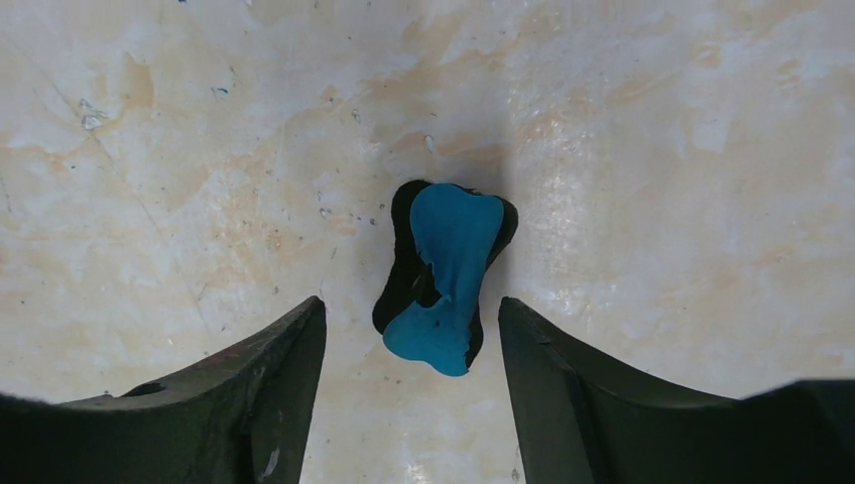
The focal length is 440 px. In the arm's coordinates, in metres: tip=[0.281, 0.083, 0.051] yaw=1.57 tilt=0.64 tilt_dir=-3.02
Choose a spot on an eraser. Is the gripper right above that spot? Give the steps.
Eraser: at (444, 272)
Going straight down, the gripper lands at: (420, 290)
Error right in the picture: about 0.009 m
Error up in the picture: about 0.007 m
Picture right, in the arm's axes = (cos(yaw), sin(yaw)) = (cos(1.57), sin(1.57)) = (0.001, 1.000)
Picture up, in the arm's axes = (-sin(yaw), cos(yaw)) = (-1.000, 0.001)
Move = error right * picture right + error up * picture up = 0.009 * (0.001, 1.000) + 0.007 * (-1.000, 0.001) = (-0.007, 0.009) m
New position = tip + move = (0.281, 0.083) + (-0.007, 0.009) = (0.274, 0.092) m
Length of the move = sqrt((-0.007)^2 + 0.009^2) = 0.011 m
Lined up (within 0.02 m)? 0.011 < 0.02, so yes
